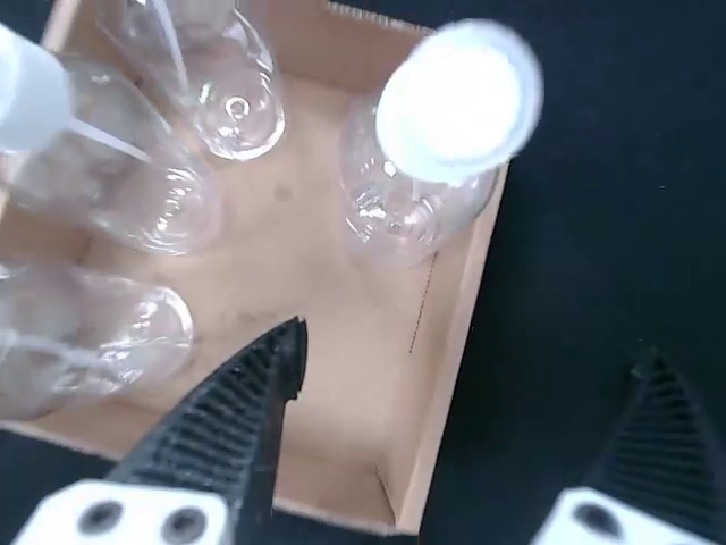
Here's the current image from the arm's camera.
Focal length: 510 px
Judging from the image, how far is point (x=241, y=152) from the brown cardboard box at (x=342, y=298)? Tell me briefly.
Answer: Straight line: 2.9 inches.
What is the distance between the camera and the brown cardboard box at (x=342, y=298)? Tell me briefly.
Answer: About 8.3 inches from the camera.
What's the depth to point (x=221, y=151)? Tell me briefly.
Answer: 8.4 inches or so.
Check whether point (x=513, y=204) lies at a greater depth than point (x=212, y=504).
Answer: Yes.
